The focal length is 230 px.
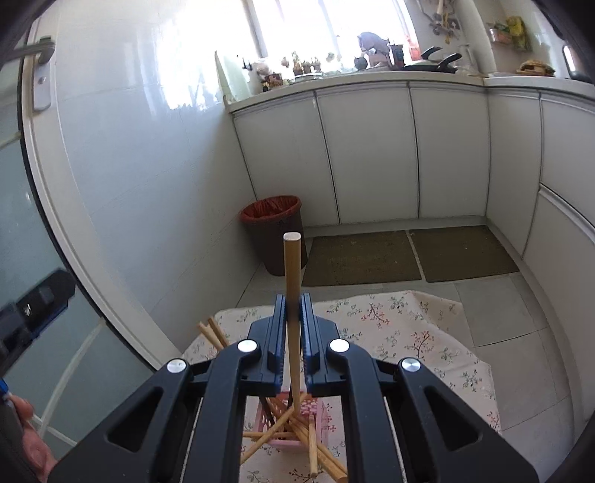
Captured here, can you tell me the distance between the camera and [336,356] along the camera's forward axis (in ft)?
0.235

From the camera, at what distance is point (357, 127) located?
0.835m

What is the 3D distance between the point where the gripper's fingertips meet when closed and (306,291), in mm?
786

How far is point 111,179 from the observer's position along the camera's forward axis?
404 millimetres

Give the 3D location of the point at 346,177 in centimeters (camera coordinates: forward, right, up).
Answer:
(97.5, 23.4, 30.3)

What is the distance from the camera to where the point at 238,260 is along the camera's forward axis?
965 millimetres

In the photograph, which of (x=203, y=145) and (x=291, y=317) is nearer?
(x=291, y=317)

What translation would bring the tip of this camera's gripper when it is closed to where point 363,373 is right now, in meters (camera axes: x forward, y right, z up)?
(-0.066, 0.021, -0.004)

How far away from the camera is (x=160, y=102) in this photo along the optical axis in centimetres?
52.3

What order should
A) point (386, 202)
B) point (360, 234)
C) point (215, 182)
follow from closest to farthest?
point (215, 182), point (386, 202), point (360, 234)

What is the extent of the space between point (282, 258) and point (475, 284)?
813 millimetres

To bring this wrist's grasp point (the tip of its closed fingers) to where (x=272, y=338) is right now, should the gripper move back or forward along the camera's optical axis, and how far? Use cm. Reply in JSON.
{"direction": "back", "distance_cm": 4.3}

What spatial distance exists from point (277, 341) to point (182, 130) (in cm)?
78.5

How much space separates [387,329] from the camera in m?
0.372

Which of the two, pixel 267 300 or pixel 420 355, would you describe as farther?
pixel 267 300

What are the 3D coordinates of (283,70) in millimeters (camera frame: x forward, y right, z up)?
(1193, -66, 1166)

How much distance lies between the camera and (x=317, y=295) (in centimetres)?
86.9

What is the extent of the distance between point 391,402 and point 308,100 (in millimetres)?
1004

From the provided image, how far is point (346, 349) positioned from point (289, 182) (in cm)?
103.6

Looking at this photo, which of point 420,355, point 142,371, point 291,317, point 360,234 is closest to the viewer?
point 291,317

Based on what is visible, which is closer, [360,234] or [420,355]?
[420,355]

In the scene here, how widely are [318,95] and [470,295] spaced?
0.979 metres

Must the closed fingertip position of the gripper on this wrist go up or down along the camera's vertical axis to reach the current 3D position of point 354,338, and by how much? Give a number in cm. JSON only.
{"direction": "down", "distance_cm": 12.9}

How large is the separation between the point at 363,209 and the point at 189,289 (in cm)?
82.5

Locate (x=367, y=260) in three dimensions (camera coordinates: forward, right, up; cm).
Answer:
(96.5, 32.3, -6.5)

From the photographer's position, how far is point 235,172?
963 mm

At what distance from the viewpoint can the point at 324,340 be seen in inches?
3.24
